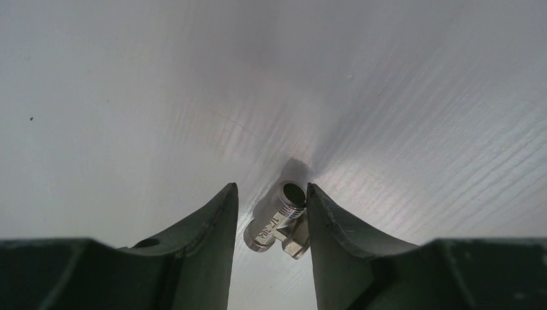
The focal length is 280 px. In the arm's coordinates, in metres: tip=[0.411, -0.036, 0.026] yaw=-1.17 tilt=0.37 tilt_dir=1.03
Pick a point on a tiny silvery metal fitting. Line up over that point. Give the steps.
Tiny silvery metal fitting: at (280, 220)
Spot straight below the gripper: (277, 174)
Offset right in the picture ≈ 0.006 m
Offset up in the picture ≈ -0.019 m
Picture right, in the arm's axes = (cos(yaw), sin(yaw)) = (cos(-1.17), sin(-1.17)) = (0.390, -0.921)
Picture up, in the arm's axes = (-sin(yaw), cos(yaw)) = (0.921, 0.390)
Move = offset right * picture right + offset up * picture up = 0.006 * (0.390, -0.921) + (-0.019) * (0.921, 0.390) = (-0.015, -0.013) m
Target = tip + move = (0.411, -0.036) + (-0.015, -0.013) = (0.396, -0.049) m
Length of the move = sqrt((-0.015)^2 + (-0.013)^2) = 0.01985 m
Lined up to begin with (within 0.02 m)? 0.01985 < 0.02, so yes
